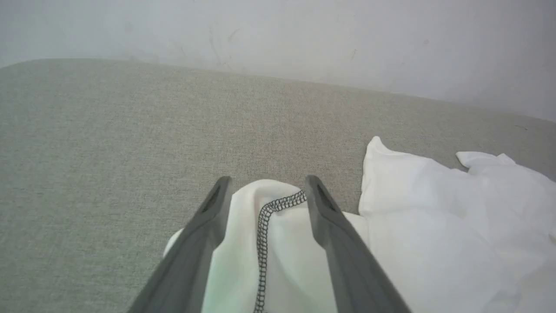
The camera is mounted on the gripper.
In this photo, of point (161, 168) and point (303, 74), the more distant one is point (303, 74).
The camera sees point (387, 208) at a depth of eighteen centimetres.
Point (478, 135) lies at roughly thirty centimetres from the camera.
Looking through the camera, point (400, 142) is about twenty-five centimetres away.
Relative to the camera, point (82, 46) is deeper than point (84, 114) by seventeen centimetres.
